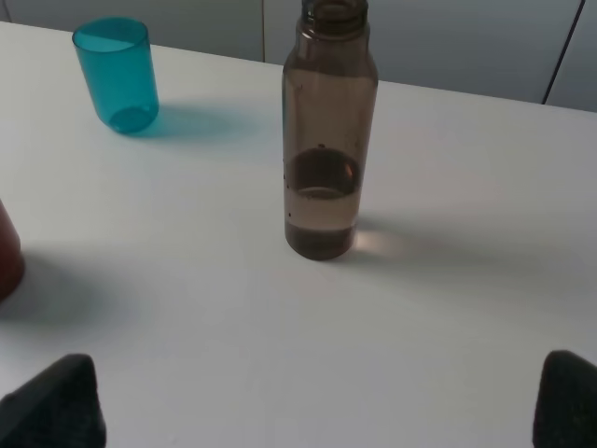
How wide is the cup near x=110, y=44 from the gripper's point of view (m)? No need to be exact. 0.06m
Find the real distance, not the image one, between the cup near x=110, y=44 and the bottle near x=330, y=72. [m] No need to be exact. 0.31m
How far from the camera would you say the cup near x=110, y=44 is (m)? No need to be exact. 0.56m
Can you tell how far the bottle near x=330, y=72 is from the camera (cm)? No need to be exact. 34cm
